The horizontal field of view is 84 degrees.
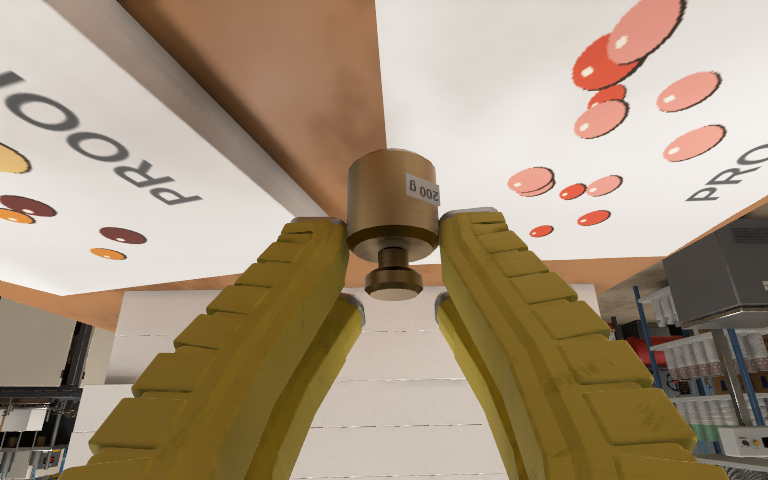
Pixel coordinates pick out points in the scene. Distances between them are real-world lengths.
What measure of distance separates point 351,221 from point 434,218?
0.026 m

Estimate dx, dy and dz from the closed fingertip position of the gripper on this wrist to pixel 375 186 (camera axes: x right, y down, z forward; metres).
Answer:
(-0.007, -0.029, -0.016)

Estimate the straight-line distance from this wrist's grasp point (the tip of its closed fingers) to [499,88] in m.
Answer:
0.095

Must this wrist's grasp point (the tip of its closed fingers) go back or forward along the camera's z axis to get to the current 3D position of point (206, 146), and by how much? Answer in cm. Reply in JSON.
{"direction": "forward", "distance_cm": 3.3}

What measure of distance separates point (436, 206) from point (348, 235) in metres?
0.029

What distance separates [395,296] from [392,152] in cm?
4.5

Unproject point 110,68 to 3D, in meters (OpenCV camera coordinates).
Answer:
(-0.088, -0.055, 0.139)

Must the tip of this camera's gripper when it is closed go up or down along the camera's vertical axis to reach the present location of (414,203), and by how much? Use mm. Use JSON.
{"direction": "up", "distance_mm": 23}

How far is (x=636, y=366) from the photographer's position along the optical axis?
75mm

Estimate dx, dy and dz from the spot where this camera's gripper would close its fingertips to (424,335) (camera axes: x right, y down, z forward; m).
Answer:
(0.037, 0.085, 0.293)

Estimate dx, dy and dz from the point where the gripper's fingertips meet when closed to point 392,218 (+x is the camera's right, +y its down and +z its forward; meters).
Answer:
(-0.002, -0.019, -0.021)

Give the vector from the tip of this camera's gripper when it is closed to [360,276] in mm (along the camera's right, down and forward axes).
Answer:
(-27, 24, 278)

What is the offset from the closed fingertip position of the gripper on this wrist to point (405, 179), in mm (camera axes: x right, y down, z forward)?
(2, -31, -16)

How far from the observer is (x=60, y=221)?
0.796 ft

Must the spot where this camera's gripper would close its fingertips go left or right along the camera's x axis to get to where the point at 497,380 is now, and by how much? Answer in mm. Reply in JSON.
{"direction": "right", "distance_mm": 19}

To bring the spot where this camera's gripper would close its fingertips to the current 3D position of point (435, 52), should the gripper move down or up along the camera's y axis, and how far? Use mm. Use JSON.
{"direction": "up", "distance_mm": 83}

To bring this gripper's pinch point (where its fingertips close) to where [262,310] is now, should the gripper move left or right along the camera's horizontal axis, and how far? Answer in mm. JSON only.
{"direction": "left", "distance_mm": 32}

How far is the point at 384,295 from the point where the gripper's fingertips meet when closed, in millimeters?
16

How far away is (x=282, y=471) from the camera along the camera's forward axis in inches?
4.10

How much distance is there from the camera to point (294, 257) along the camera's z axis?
0.118 meters
